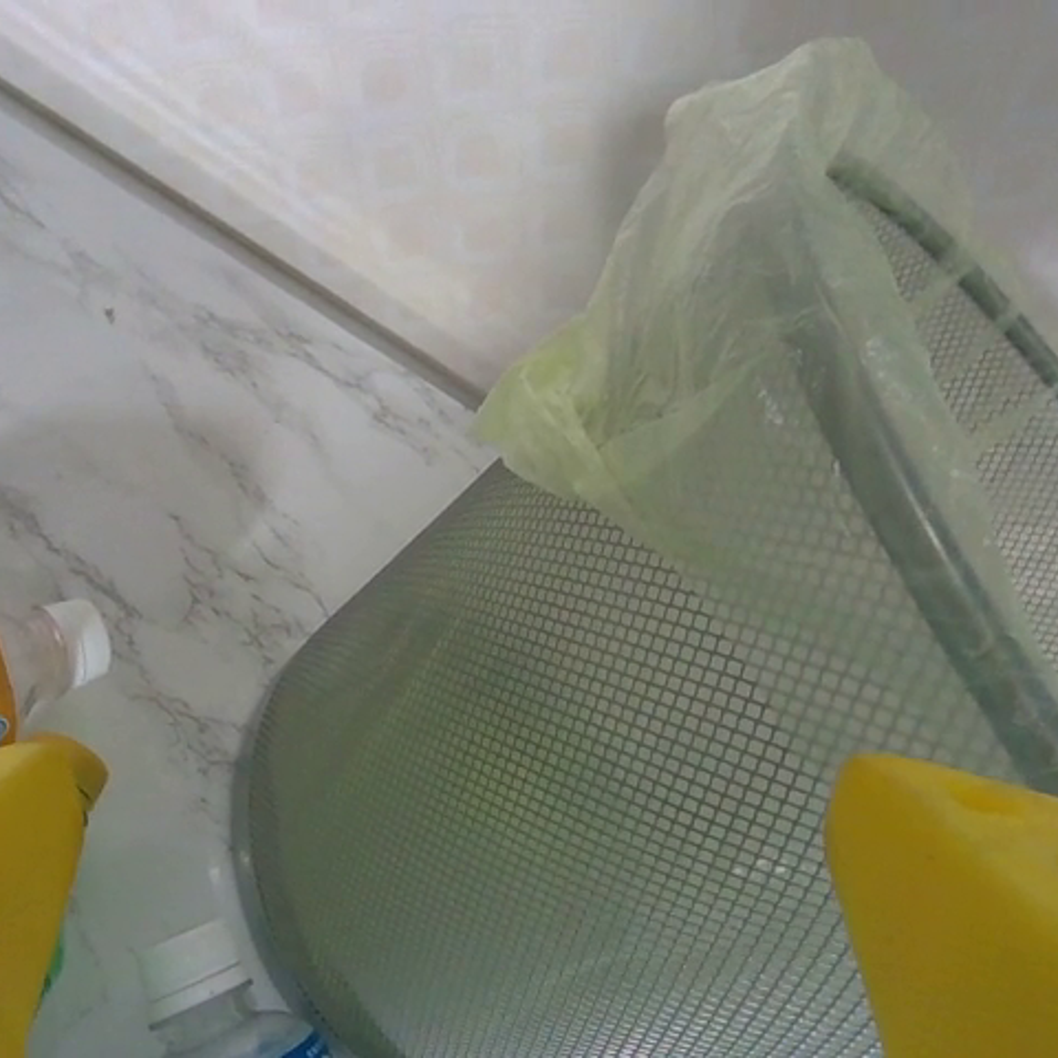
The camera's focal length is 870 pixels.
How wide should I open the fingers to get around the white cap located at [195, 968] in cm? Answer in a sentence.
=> From the image, the width of the white cap located at [195, 968] is estimated at 2.9 centimetres.
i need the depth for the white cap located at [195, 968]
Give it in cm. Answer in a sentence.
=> Seen from the camera, the white cap located at [195, 968] lies at a depth of 26.2 centimetres.
